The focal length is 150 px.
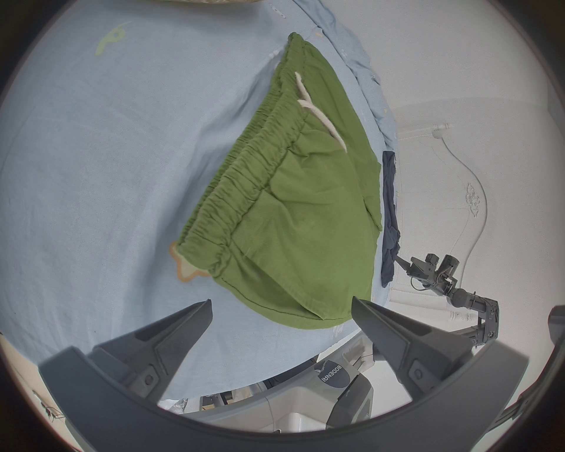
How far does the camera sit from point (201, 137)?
0.095m

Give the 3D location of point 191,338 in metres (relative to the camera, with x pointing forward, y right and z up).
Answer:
(0.061, -0.047, -0.058)

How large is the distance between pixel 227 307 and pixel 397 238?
769mm

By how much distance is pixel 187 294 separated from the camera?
0.090 meters

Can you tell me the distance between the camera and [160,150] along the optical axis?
0.249 feet

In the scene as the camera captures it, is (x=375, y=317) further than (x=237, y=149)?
No

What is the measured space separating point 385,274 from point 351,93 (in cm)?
67.2

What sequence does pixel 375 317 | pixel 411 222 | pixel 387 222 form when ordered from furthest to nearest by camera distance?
pixel 411 222 > pixel 387 222 > pixel 375 317

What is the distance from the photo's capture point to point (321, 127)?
143 millimetres

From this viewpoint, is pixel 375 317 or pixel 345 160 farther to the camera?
pixel 345 160

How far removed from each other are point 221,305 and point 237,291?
1.9 centimetres

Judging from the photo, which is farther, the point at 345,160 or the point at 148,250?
the point at 345,160

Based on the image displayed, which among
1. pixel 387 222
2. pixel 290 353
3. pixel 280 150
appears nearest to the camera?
pixel 280 150

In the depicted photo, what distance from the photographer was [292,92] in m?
0.122

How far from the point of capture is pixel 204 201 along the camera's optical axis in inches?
3.52

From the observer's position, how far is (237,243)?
0.345 feet

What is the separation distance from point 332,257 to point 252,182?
12.8 cm

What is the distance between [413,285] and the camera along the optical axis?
2.293 feet

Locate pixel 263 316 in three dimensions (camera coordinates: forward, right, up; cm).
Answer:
(12.7, -1.7, -8.2)

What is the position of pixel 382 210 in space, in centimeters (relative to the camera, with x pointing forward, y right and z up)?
(52.3, 38.7, 6.0)

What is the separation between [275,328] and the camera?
14.8cm

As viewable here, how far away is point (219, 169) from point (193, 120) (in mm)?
45

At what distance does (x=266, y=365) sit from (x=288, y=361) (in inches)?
1.66
